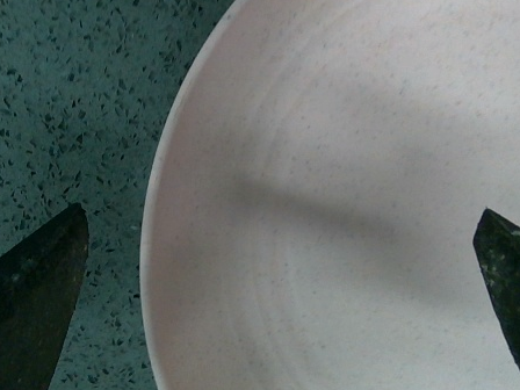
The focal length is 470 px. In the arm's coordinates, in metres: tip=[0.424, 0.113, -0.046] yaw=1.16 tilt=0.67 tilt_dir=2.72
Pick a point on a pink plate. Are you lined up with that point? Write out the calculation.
Pink plate: pixel (387, 121)
Spot straight below the gripper: (263, 218)
Gap right in the picture ≈ 0.038 m
Gap up in the picture ≈ 0.031 m
Picture right, in the arm's axes = (cos(yaw), sin(yaw)) = (cos(1.16), sin(1.16)) = (0.399, 0.917)
Picture up, in the arm's axes = (-sin(yaw), cos(yaw)) = (-0.917, 0.399)
Move = gap right · picture right + gap up · picture up = 0.038 · (0.399, 0.917) + 0.031 · (-0.917, 0.399) = (-0.013, 0.047) m
New position = tip + move = (0.424, 0.113) + (-0.013, 0.047) = (0.411, 0.160) m
Length of the move = √((-0.013)² + 0.047²) = 0.049 m
Lined up (within 0.02 m)? 0.049 ≥ 0.02, so no
